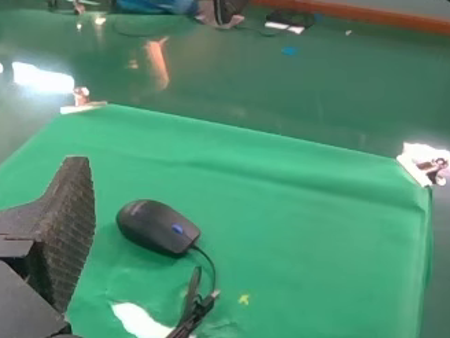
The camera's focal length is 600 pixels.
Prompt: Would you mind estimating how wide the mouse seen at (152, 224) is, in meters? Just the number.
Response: 0.053

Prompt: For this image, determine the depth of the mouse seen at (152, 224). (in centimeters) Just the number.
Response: 70.1

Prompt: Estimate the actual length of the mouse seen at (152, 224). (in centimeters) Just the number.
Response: 9.7

